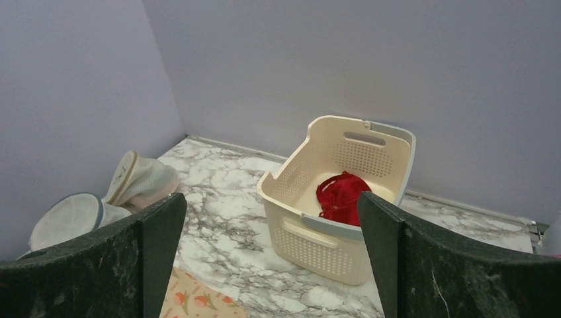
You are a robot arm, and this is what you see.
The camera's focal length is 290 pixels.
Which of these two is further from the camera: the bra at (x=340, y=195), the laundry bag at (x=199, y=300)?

bra

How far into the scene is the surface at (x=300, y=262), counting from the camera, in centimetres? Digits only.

62.0

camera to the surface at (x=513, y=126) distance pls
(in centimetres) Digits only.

61.9

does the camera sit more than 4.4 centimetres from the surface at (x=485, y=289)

yes

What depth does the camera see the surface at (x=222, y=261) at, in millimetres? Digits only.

664

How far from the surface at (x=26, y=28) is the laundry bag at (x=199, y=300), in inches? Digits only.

28.9

